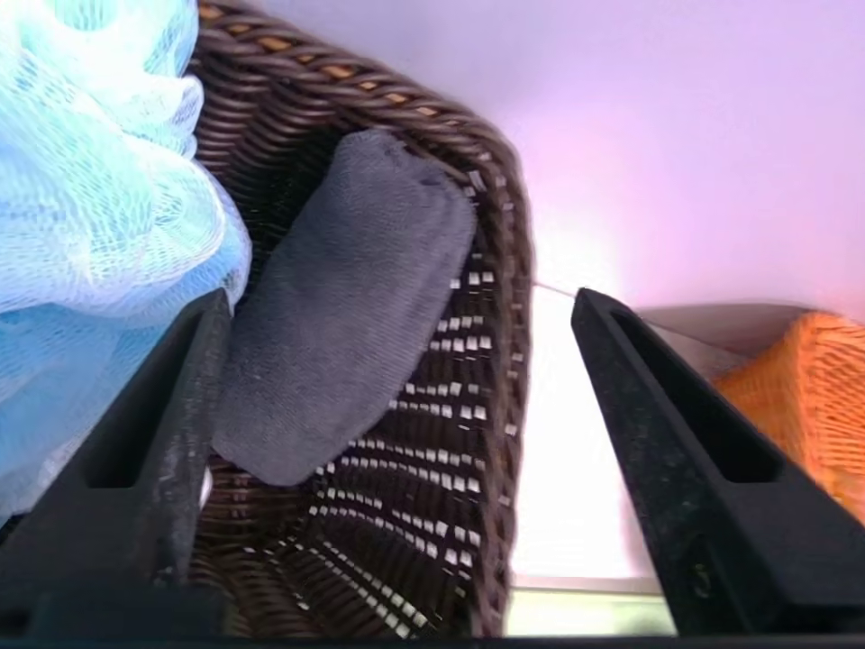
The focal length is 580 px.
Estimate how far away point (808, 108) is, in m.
0.201
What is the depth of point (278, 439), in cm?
20.3
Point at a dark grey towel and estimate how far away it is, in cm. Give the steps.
Position in the image: (336, 321)
Edge pixels: (248, 470), (431, 163)
Apparent size = sqrt((431 - 248)^2 + (470 - 163)^2) = 357 px
Physical size: about 12.7 cm
Depth = focal length * physical size / apparent size = 580 * 12.7 / 357 = 20.6 cm
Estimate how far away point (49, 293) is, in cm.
10.4
